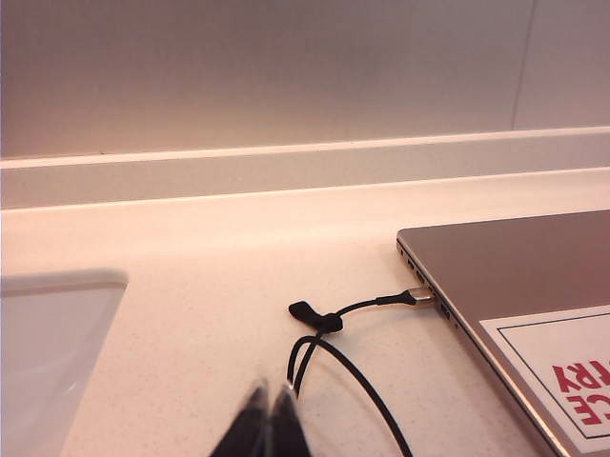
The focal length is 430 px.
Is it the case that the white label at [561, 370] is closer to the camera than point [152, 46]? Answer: yes
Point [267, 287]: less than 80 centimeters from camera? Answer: yes
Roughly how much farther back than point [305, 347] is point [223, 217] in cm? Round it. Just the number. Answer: 18
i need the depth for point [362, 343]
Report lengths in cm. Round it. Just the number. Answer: 28
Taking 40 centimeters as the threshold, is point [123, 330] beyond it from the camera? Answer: no
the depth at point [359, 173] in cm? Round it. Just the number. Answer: 53
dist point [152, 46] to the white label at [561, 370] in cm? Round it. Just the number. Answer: 45
